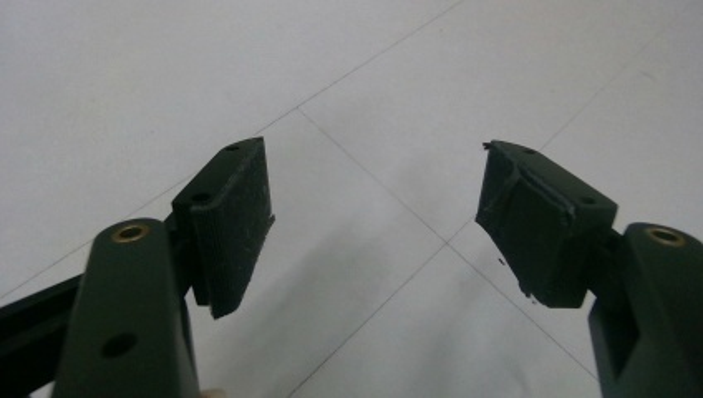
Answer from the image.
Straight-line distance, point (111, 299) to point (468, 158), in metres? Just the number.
0.138
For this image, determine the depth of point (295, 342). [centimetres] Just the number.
12.2
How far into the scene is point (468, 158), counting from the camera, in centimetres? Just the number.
15.8
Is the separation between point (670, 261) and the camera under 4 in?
yes
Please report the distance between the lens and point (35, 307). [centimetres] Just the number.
6.4
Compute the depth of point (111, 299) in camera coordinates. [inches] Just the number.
2.3
